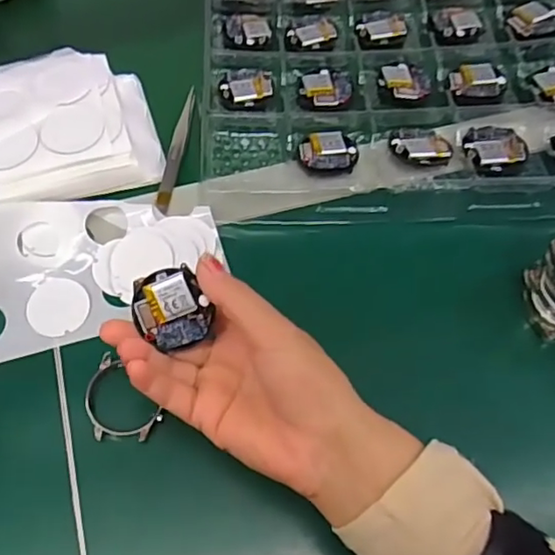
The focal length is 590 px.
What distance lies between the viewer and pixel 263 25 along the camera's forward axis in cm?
50.8

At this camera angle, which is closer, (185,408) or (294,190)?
(185,408)

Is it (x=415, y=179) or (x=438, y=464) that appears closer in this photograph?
(x=438, y=464)

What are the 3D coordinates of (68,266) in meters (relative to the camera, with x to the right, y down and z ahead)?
(-0.139, -0.007, 0.378)

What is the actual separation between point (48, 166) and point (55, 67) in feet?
0.290

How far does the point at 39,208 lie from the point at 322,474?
25.5cm

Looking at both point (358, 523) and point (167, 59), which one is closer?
point (358, 523)

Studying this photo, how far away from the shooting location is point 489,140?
44.4 centimetres

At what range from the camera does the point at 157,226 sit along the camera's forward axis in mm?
392

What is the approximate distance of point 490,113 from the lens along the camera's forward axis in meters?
0.471

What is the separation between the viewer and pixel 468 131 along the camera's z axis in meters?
0.455

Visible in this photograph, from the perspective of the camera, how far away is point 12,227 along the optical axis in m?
0.382

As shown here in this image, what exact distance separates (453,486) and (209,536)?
0.426 feet

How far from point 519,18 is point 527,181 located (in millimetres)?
170

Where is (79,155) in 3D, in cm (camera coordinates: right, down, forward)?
(-13.7, -8.3, 39.5)

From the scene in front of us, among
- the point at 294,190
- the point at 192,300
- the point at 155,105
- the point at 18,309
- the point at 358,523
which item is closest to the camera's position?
the point at 358,523

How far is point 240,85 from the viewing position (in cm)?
46.5

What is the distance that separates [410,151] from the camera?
430 mm

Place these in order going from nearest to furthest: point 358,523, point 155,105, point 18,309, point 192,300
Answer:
point 358,523, point 192,300, point 18,309, point 155,105

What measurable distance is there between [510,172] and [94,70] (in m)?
0.303

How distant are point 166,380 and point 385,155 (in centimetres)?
23.7

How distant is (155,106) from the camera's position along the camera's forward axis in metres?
0.519

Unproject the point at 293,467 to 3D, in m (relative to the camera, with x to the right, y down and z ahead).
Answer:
(0.006, 0.089, 0.274)
